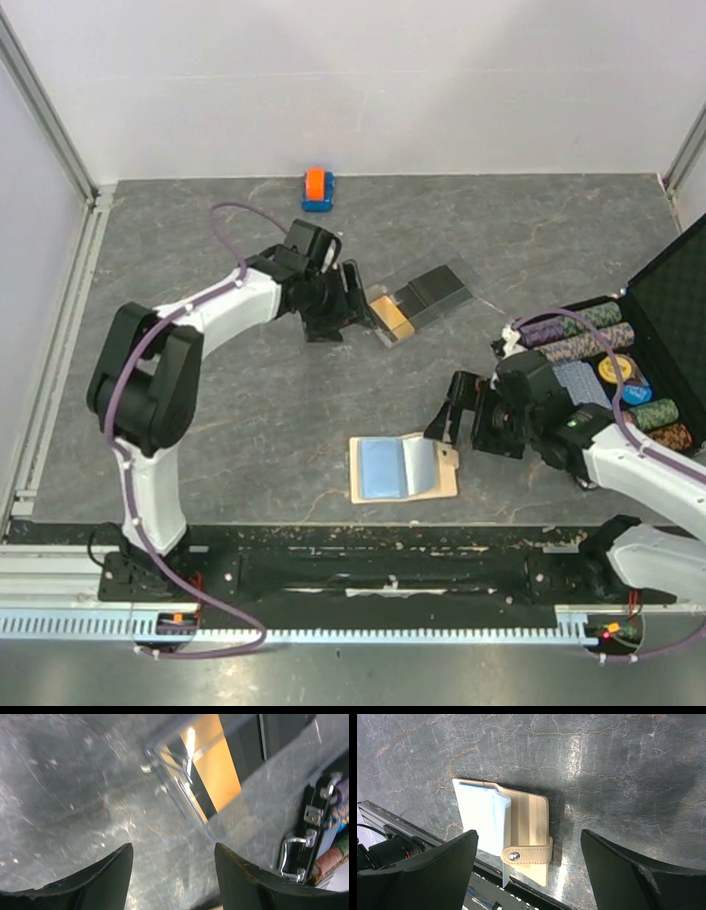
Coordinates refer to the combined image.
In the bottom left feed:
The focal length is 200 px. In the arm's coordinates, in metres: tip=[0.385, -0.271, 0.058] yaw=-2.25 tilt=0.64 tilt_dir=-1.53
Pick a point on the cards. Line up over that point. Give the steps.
Cards: pixel (217, 773)
Spot straight below the gripper: (150, 824)
Offset right in the picture ≈ 0.057 m
Offset up in the picture ≈ 0.045 m
Picture right, in the arm's axes = (cos(yaw), sin(yaw)) = (cos(-2.25), sin(-2.25)) = (-0.628, -0.778)
Picture up, in the arm's axes = (-sin(yaw), cos(yaw)) = (0.778, -0.628)
Move = offset right · picture right + offset up · picture up = 0.057 · (-0.628, -0.778) + 0.045 · (0.778, -0.628) = (-0.001, -0.073) m
New position = tip + move = (0.385, -0.271) + (-0.001, -0.073) = (0.384, -0.344) m
Length of the move = √((-0.001)² + (-0.073)²) = 0.073 m
Lined up before moving (within 0.02 m)? 0.073 ≥ 0.02, so no
